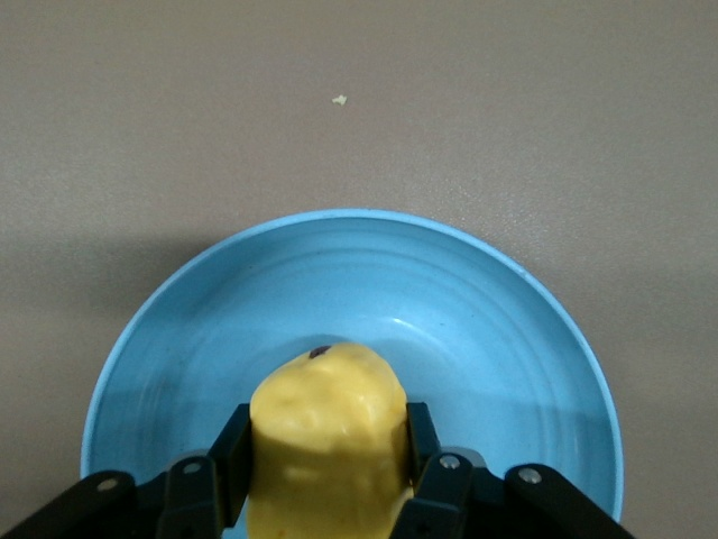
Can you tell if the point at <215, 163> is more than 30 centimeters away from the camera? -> no
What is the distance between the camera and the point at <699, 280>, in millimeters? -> 177 millimeters
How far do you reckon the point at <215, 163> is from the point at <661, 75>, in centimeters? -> 18.3 centimeters
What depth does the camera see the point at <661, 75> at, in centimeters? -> 17.4 centimeters
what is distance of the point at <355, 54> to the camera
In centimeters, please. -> 17.4 centimeters
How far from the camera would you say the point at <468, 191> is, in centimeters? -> 17.6 centimeters
